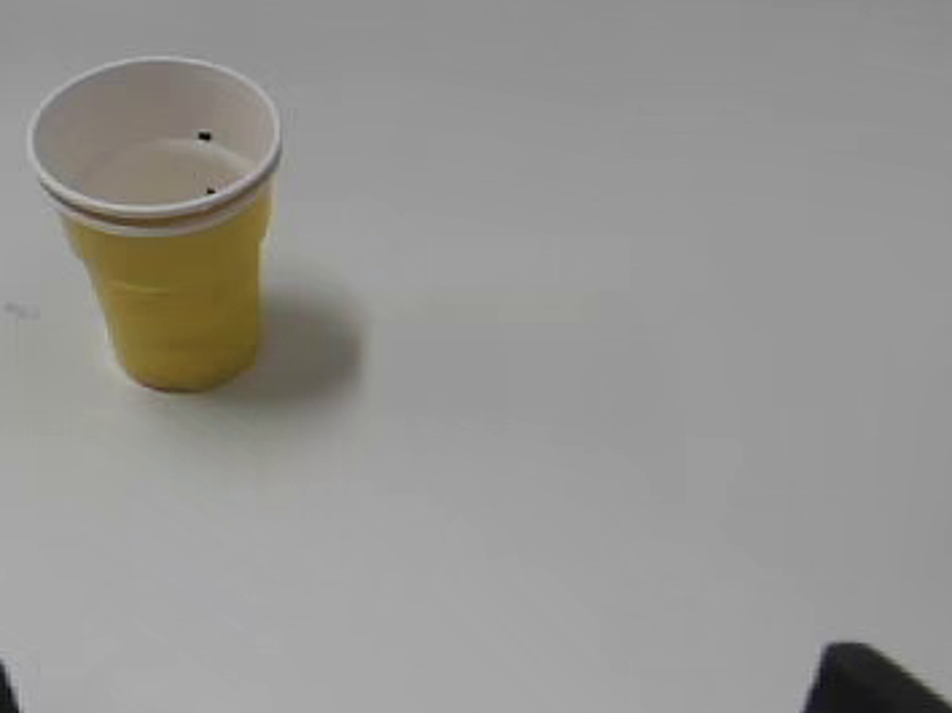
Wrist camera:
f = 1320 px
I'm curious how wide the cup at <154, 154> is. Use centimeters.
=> 5.6
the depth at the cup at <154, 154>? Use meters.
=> 0.407
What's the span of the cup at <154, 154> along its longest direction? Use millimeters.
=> 97
